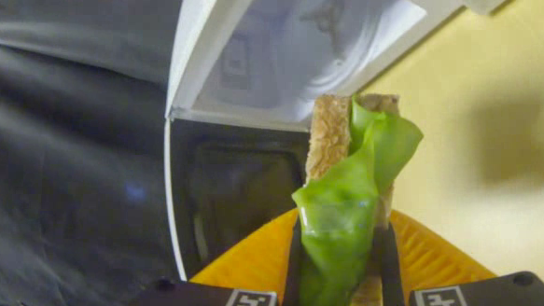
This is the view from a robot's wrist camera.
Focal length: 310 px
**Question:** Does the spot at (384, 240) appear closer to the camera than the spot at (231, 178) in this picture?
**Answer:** yes

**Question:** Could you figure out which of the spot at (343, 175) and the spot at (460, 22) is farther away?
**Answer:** the spot at (460, 22)

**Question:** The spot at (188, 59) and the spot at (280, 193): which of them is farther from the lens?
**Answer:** the spot at (280, 193)

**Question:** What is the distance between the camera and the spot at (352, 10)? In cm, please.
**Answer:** 35.4cm

